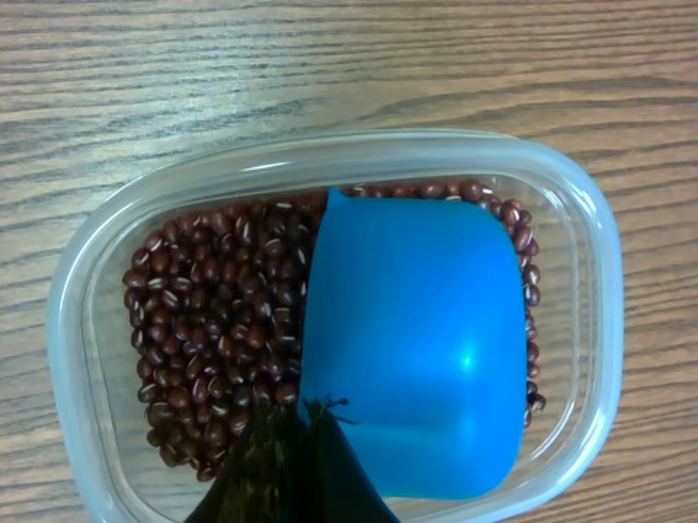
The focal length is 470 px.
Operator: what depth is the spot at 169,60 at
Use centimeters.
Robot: Somewhere near 16.7cm.
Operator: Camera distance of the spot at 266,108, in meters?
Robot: It's 0.179m away.
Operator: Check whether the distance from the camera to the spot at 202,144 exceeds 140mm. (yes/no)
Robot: Yes.
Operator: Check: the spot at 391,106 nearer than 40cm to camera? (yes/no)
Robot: Yes.
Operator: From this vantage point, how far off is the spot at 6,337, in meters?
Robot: Maybe 0.166m.
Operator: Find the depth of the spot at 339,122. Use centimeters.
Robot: Maybe 18.7cm.
